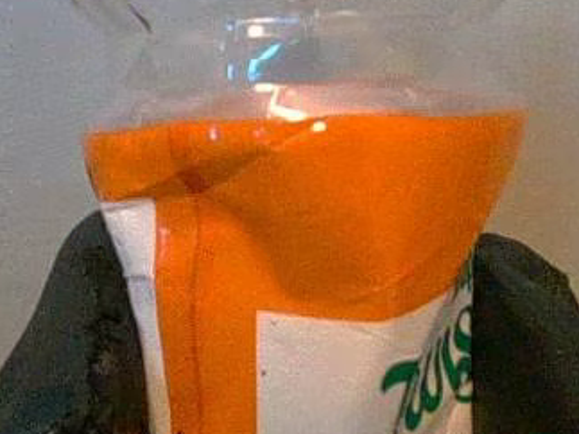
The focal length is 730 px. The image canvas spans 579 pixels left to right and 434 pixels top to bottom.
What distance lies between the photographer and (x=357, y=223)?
64 mm

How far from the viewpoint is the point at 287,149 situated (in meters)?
0.062

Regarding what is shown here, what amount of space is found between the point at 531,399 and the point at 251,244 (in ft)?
0.101

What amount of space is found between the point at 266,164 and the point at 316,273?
0.037ft

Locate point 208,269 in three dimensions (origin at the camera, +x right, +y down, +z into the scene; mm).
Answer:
(-8, 5, 68)

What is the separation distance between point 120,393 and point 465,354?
36 millimetres

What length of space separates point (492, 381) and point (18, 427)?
4.7 cm

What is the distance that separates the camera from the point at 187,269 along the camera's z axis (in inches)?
2.69

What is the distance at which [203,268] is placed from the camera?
0.068m

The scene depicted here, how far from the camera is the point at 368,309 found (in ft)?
0.222

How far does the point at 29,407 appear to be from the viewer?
61 millimetres

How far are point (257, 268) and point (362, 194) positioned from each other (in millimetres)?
12

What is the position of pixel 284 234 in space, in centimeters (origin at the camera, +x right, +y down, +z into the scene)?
(-0.1, 0.1, 6.6)

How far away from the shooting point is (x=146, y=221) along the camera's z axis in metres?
0.069

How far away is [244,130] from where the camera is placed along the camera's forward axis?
0.203 ft

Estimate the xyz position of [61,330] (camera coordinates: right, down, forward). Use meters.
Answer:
(-0.021, 0.010, 0.066)

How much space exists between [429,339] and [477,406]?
1.3cm

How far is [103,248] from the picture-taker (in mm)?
73
